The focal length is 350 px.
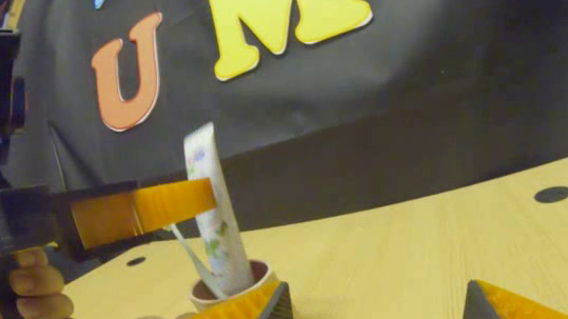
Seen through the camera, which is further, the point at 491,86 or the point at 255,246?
the point at 255,246

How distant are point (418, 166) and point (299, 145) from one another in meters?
0.216

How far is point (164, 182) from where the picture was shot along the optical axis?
2.554ft

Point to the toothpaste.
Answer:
[216, 219]

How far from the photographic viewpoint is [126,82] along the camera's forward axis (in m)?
0.813

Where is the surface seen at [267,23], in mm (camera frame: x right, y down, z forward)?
(-46, -294, 609)

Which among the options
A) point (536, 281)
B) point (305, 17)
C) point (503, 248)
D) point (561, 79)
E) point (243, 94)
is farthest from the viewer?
point (243, 94)

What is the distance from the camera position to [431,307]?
0.829ft

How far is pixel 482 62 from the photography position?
43.8 centimetres

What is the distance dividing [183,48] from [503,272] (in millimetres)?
756

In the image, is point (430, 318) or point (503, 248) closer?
point (430, 318)

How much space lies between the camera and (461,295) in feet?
0.818

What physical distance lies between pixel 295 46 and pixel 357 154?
9.84 inches

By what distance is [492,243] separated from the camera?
30.7cm

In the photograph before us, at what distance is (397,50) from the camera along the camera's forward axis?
1.620 feet

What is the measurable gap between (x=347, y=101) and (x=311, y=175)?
0.168 m

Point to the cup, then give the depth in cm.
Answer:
(231, 286), 24.1 cm

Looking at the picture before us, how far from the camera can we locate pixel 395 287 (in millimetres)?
309

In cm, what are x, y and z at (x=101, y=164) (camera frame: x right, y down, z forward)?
(-54.9, 2.4, 89.4)
